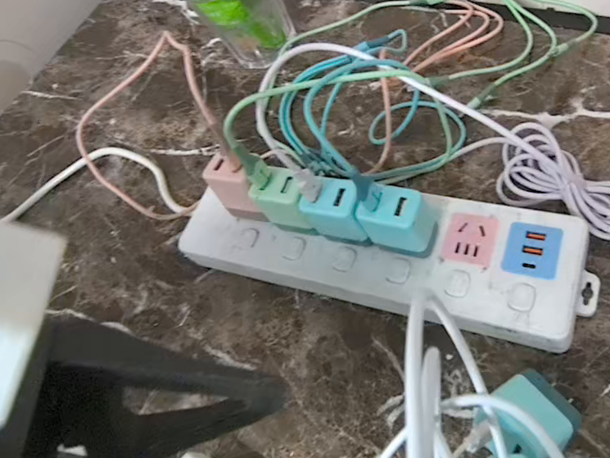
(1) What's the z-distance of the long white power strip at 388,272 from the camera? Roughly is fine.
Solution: 37 cm
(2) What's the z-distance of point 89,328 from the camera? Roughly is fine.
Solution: 22 cm
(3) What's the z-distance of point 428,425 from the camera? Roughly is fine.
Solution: 9 cm
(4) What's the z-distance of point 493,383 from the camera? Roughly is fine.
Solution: 33 cm
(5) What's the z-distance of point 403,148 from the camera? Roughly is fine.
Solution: 45 cm
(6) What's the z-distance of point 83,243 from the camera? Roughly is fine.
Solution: 55 cm
